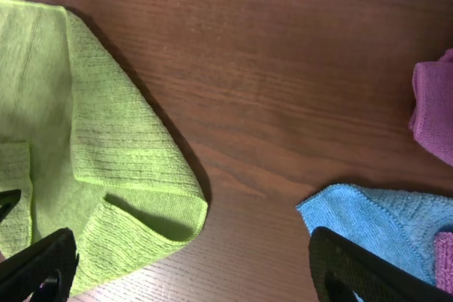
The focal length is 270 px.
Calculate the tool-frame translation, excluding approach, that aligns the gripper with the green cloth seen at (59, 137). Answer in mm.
137 mm to the left / 35 mm down
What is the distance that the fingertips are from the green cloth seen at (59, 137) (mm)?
about 240 mm
